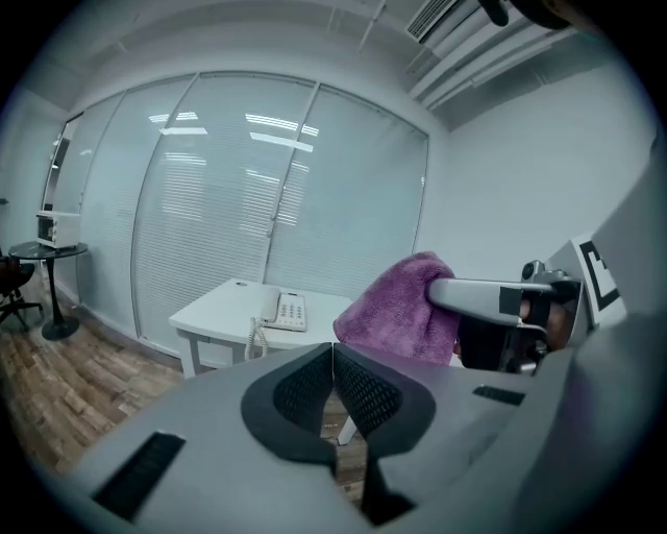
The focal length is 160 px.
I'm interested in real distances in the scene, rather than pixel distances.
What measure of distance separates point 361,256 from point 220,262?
0.945m

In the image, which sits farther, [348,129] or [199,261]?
[348,129]

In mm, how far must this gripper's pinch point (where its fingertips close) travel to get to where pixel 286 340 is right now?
398

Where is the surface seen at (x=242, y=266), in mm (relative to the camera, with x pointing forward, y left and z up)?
(916, 589, -5)

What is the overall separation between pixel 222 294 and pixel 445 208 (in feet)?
5.490

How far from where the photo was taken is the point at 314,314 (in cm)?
68.4

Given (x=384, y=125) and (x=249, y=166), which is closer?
(x=249, y=166)

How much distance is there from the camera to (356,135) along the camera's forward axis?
0.969m

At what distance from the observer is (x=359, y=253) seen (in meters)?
1.102

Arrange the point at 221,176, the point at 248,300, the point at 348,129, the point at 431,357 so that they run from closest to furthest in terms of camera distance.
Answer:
the point at 431,357 < the point at 248,300 < the point at 221,176 < the point at 348,129

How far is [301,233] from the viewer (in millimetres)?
991

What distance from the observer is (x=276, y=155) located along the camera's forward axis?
0.865 meters

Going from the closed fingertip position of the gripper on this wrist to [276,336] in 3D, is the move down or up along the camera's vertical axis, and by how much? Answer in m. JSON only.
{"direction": "down", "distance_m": 0.164}

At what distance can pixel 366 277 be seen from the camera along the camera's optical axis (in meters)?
1.143

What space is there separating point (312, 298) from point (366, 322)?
79.9 cm

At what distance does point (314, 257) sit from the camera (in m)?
1.034

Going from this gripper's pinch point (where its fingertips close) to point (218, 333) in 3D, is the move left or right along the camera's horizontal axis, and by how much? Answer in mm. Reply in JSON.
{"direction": "left", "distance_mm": 339}

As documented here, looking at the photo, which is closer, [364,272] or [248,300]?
[248,300]

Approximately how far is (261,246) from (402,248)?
1027 mm

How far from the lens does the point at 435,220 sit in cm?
118.6

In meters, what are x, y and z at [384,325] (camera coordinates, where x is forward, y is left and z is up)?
(0.136, -0.045, -0.055)

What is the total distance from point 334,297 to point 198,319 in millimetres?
775

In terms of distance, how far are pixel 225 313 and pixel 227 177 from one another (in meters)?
0.850

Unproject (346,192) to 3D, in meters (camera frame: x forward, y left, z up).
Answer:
(1.017, -0.077, 0.501)

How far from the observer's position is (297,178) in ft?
3.044

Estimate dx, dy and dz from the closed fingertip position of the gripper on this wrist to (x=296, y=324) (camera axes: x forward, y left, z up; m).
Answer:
(0.393, 0.138, -0.146)

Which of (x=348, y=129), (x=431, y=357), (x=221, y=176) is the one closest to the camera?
(x=431, y=357)
